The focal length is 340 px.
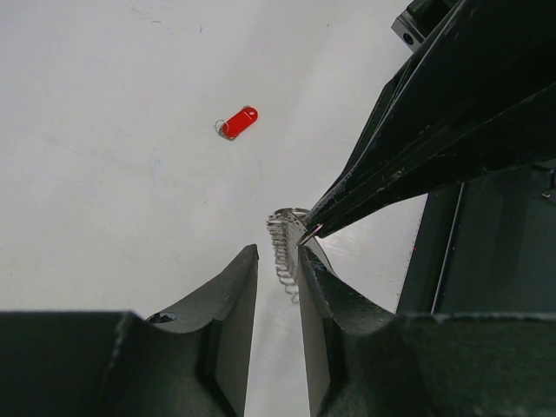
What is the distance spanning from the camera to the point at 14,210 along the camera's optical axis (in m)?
0.383

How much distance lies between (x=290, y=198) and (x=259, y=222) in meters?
0.044

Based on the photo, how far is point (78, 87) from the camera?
440 millimetres

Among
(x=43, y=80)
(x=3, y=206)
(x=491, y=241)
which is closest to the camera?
(x=491, y=241)

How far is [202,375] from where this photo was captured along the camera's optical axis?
5.7 cm

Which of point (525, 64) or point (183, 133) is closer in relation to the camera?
point (525, 64)

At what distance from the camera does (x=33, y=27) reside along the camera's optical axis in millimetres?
479

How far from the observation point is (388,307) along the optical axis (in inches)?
13.04

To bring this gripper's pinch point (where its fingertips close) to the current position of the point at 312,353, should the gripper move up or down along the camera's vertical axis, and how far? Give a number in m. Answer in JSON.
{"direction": "down", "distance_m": 0.021}

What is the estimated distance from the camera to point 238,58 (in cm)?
44.6

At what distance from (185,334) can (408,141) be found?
3.73 inches

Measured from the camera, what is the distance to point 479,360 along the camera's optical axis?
1.21 inches

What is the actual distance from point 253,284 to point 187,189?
0.890ft

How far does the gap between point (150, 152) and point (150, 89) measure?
0.094m

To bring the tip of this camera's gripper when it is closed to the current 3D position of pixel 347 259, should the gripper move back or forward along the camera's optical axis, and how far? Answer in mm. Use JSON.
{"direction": "forward", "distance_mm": 200}

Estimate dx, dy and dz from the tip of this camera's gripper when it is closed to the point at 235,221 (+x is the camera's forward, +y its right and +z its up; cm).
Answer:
(21.9, -4.6, 0.8)

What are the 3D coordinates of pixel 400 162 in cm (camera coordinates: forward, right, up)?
(11.6, 4.1, 1.7)

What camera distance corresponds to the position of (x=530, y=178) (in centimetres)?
36.7

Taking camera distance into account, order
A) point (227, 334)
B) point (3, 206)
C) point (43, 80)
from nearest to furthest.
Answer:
point (227, 334)
point (3, 206)
point (43, 80)

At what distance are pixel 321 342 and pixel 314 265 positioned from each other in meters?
0.045

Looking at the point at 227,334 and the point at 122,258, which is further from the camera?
the point at 122,258

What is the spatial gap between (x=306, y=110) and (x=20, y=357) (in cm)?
41.0

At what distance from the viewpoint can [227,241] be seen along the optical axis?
0.361m

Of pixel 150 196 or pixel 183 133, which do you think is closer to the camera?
pixel 150 196

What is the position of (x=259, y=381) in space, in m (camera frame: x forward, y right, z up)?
(0.313, -0.019, -0.155)

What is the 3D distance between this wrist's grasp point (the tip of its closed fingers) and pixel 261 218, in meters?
0.219

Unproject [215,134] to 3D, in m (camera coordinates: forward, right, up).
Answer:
(0.407, -0.077, 0.095)
